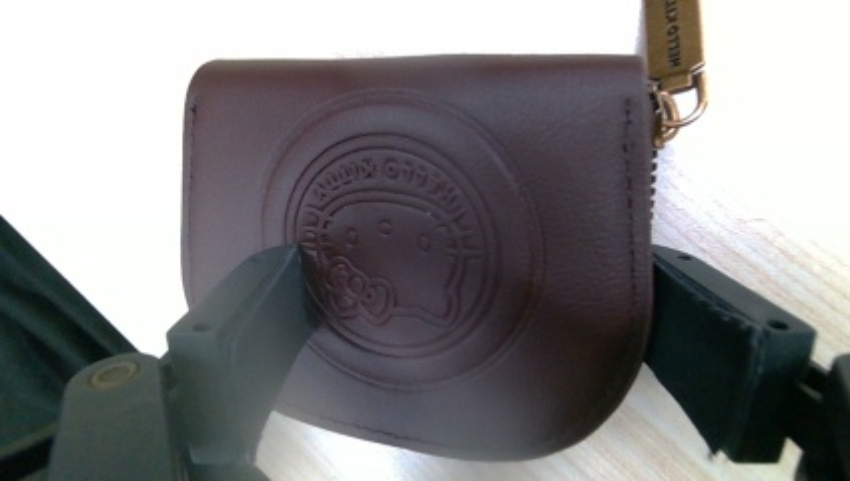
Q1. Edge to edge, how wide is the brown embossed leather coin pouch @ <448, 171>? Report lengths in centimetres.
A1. 10.3 centimetres.

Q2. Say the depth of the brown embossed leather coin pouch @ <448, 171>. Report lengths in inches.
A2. 3.3 inches.

